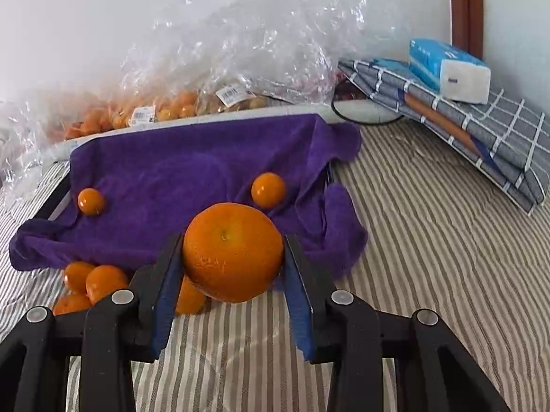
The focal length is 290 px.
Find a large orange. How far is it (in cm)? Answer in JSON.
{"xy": [233, 252], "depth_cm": 10.1}
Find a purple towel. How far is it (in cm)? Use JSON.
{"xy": [189, 176], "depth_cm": 33.9}
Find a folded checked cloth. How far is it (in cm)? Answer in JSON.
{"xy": [478, 129], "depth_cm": 21.9}
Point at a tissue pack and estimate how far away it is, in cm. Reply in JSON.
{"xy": [447, 70], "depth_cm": 29.1}
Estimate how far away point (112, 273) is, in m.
0.208
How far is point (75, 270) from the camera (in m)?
0.225
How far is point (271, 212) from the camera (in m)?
0.261
